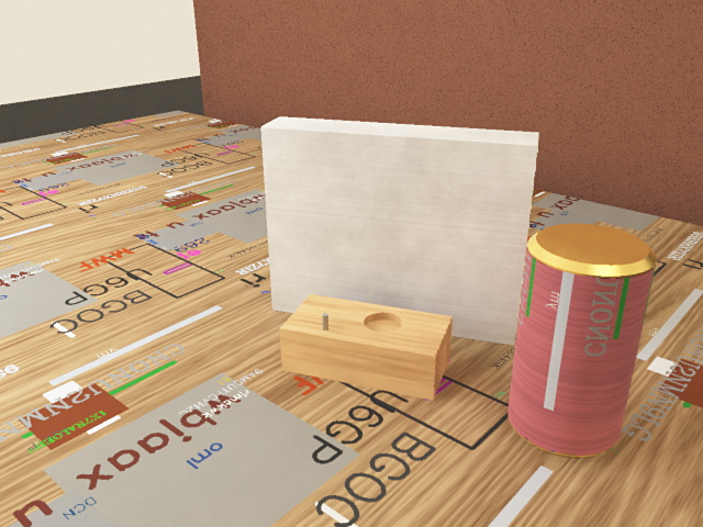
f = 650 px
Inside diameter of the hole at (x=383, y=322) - 27 millimetres
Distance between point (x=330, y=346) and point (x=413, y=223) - 108 millimetres
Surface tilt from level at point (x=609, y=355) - 90 deg
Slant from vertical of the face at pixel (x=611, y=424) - 0 deg
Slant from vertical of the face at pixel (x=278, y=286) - 0 deg
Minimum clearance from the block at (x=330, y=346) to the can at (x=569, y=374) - 47 millimetres
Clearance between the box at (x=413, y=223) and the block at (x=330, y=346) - 24 millimetres
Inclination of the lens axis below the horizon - 25 deg
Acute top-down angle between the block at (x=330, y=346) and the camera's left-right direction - 19 deg
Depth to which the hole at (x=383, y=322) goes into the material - 6 millimetres
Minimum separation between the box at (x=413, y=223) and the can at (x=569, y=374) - 59 millimetres
